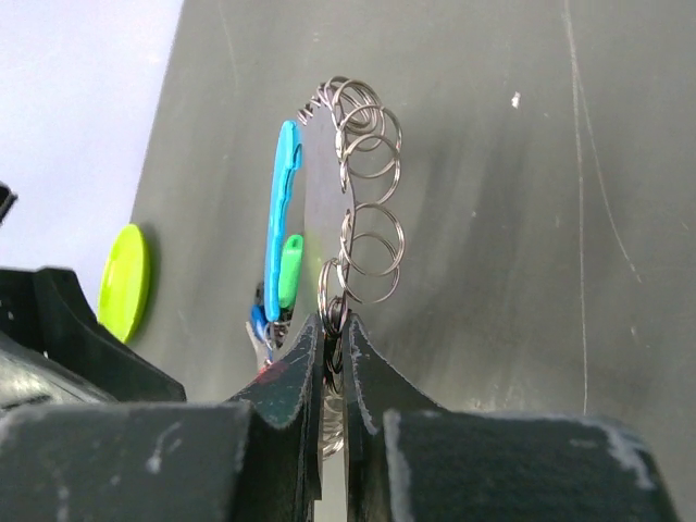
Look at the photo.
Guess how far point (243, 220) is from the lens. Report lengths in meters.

Point (243, 220) sits about 0.341 m away.

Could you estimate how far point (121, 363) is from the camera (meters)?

0.226 m.

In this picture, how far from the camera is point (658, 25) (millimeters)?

It's 149 mm away.

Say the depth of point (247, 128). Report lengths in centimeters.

That's 36.3 cm.

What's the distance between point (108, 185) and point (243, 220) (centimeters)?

Around 35.2 cm, point to point.

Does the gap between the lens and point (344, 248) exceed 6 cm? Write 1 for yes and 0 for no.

1

